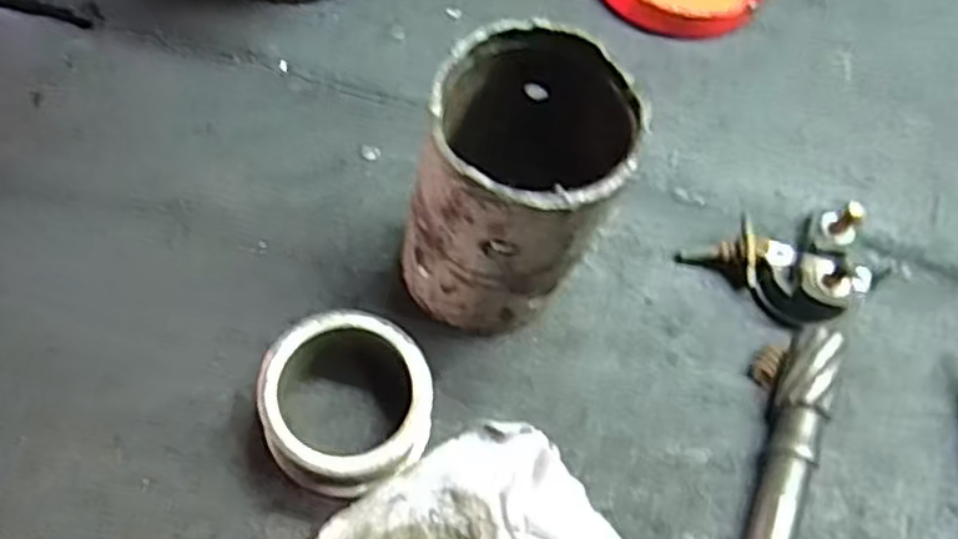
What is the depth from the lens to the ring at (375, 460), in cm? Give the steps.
Opposite edges: (343, 311), (343, 500)
True size across the view ~ 7.1 cm
Size in the image = 500 - 311 = 189 px
Focal length ~ 810 px
Depth = focal length * true size / size in the image = 810 * 7.1 / 189 = 30.4 cm
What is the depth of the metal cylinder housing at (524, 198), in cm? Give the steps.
Opposite edges: (552, 23), (484, 335)
True size across the view ~ 11.6 cm
Size in the image = sqrt((552 - 484)**2 + (335 - 23)**2) = 319 px
Depth = focal length * true size / size in the image = 810 * 11.6 / 319 = 29.5 cm
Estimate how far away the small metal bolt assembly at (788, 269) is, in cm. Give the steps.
Opposite edges: (674, 258), (862, 228)
True size across the view ~ 7.9 cm
Size in the image = sqrt((862 - 674)**2 + (258 - 228)**2) = 190 px
Depth = focal length * true size / size in the image = 810 * 7.9 / 190 = 33.7 cm
